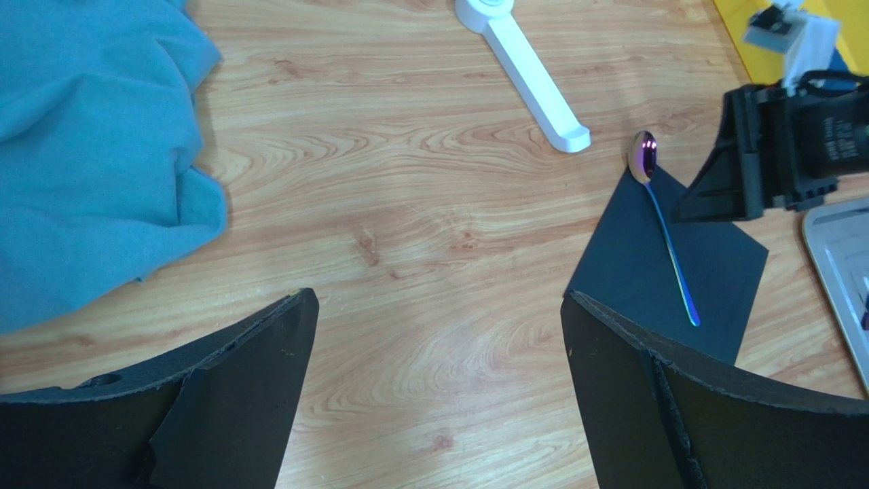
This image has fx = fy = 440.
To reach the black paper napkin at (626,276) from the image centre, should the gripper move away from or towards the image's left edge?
Away from

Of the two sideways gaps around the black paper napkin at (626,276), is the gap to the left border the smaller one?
No

